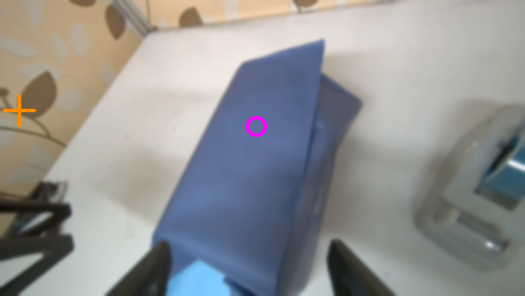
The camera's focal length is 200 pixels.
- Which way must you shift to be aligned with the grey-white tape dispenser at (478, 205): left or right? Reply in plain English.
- With respect to the fingers, the grey-white tape dispenser at (478, 205) is located on the right.
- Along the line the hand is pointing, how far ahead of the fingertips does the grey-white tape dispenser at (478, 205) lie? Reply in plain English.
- The along-axis distance from the fingertips to the grey-white tape dispenser at (478, 205) works out to 5.3 centimetres.
